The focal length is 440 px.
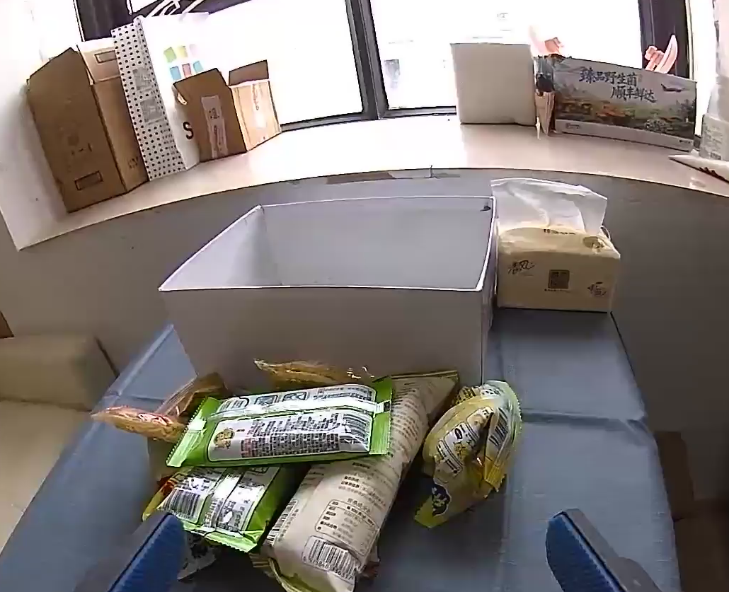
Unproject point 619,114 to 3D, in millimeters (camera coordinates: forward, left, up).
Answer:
(681, -474, 375)

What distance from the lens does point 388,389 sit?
0.970 feet

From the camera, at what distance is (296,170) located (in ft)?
2.11

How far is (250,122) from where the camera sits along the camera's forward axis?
3.054ft

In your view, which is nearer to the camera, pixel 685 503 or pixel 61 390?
pixel 685 503

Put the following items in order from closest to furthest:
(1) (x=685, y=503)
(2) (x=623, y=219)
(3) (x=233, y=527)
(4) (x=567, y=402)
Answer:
(3) (x=233, y=527)
(4) (x=567, y=402)
(2) (x=623, y=219)
(1) (x=685, y=503)

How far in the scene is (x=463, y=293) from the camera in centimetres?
28.8

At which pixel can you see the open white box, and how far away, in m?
(328,318), 0.332 m

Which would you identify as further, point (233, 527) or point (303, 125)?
point (303, 125)

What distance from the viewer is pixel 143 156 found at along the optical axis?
2.917 ft

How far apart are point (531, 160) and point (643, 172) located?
164 mm

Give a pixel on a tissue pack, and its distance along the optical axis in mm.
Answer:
(558, 269), 431 mm

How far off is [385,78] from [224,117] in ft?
1.34

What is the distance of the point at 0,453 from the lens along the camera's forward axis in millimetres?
756

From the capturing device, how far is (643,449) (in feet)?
0.93

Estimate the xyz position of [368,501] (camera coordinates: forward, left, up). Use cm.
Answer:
(22.5, -0.2, -11.5)

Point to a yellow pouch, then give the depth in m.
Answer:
[473, 445], 0.246 m

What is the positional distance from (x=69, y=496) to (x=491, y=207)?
524 millimetres

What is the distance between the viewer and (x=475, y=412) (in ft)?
0.84

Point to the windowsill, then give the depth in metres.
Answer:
(370, 148), 0.705 metres

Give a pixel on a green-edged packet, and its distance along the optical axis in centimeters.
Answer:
[285,428], 26.2 centimeters

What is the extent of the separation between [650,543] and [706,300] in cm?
47.1

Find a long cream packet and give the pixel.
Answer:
[356,502]
